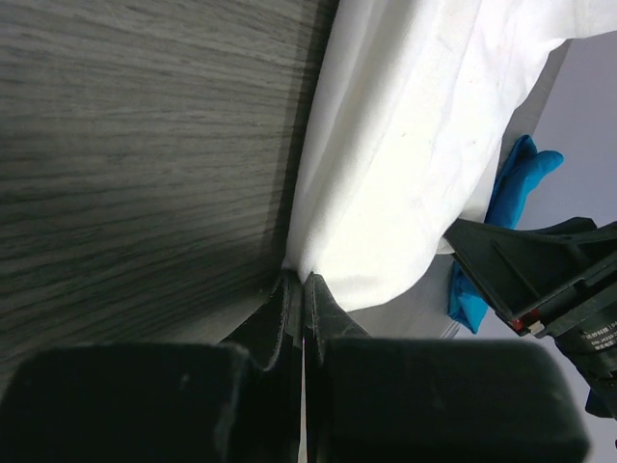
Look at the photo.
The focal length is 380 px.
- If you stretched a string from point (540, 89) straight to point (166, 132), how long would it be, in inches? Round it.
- About 21 in
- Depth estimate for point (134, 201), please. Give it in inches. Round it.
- About 3 in
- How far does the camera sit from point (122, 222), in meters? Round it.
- About 0.09 m
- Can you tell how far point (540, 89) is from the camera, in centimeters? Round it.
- About 47 cm
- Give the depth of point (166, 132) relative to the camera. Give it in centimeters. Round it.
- About 9 cm
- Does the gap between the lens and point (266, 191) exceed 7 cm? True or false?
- True
